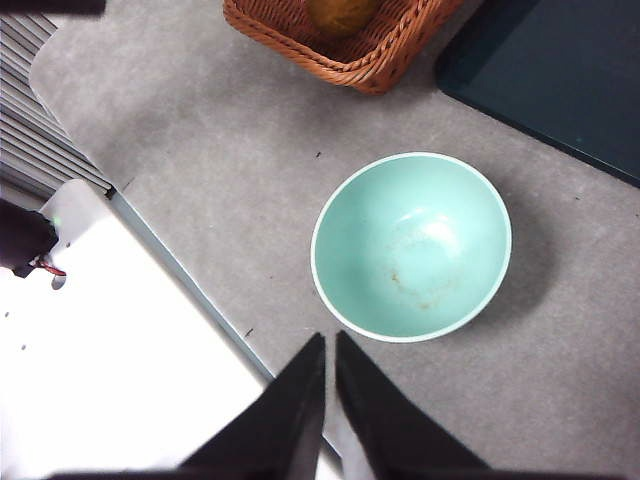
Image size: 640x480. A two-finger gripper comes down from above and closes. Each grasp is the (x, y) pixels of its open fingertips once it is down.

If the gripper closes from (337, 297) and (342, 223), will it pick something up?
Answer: No

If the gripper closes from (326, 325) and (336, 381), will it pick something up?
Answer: No

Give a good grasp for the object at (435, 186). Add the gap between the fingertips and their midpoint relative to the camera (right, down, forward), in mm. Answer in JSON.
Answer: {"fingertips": [[446, 246], [551, 231]], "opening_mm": 61, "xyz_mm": [104, 0, 279]}

